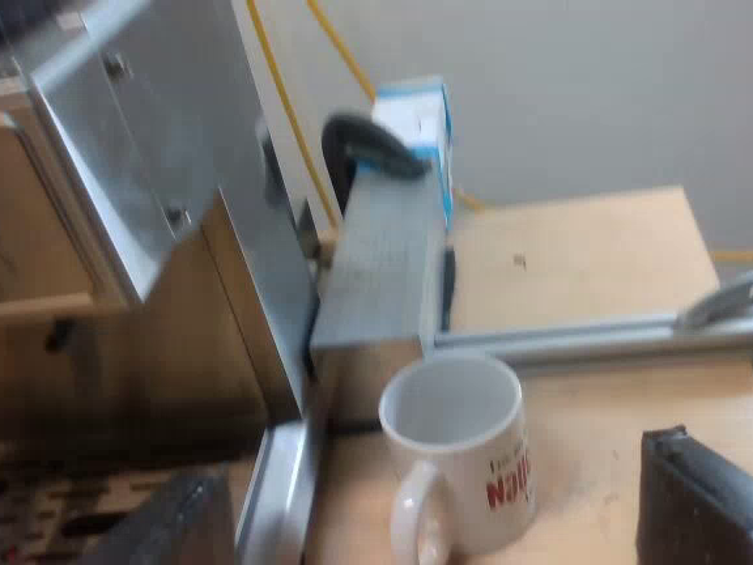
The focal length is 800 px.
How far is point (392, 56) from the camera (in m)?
1.20
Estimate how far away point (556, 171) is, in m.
1.29
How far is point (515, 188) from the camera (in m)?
1.31
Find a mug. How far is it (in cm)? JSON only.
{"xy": [451, 417], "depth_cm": 49.7}
